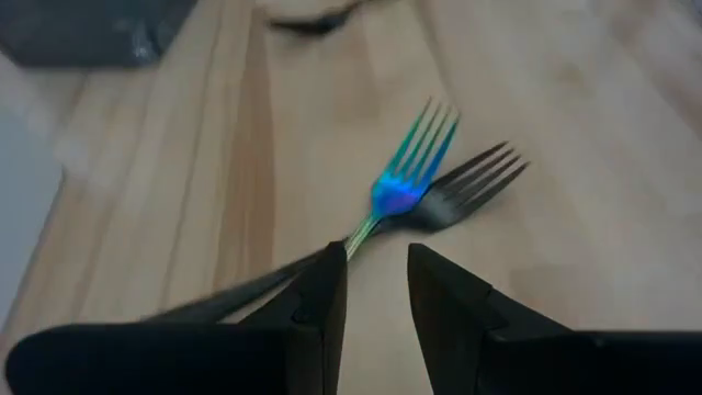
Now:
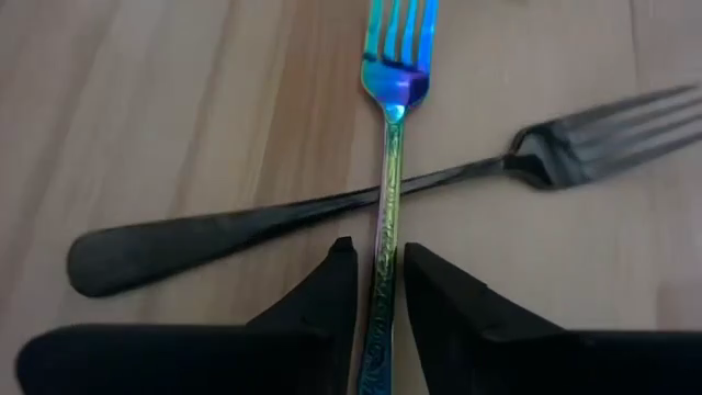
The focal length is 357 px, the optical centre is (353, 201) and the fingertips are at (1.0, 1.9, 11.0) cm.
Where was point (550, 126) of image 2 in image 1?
[425, 191]
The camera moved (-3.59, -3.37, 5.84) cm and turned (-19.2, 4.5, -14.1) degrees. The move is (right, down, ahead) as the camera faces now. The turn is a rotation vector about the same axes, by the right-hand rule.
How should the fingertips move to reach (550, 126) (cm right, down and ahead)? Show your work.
Match in image 1: (425, 191)
Lens distortion: small
Corrected for the turn = (425, 191) rotated by (19.2, -4.5, 14.1) degrees = (415, 83)
Parallax in x = 415 - 550 = -135 px
Pixels from centre = 415 - 353 = 62 px
Depth = (focal length * move right - pixels from centre * move ahead) / parallax = (357 * (-3.59) - 62 * 5.84) / (-135) = (-1281.63 - 362.08) / (-135) = -1643.71 / (-135) = 12.2 cm
Right of the camera = (x - centre x) * depth / focal length = (550 - 353) * 12.2 / 357 = 6.7 cm
Down from the camera = (y - centre y) * depth / focal length = (126 - 201) * 12.2 / 357 = -2.6 cm
From the fingertips = (right, down, depth) - fingertips = (6.7, -2.6, 12.2) - (1.0, 1.9, 11.0) = (5.7, -4.5, 1.2) cm
Between the fingers? no
